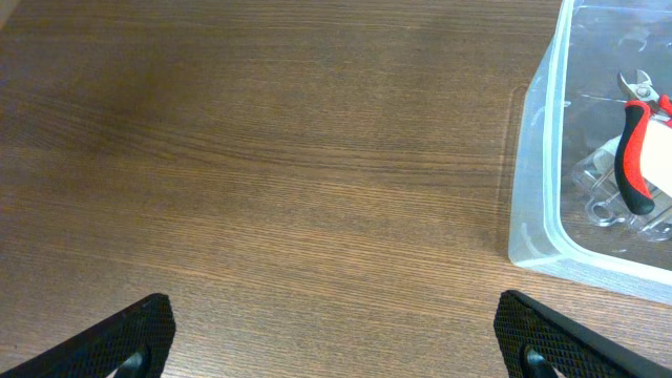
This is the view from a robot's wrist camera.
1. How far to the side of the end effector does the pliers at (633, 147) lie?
Should be 199 mm right.
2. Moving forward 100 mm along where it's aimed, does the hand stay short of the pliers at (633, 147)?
yep
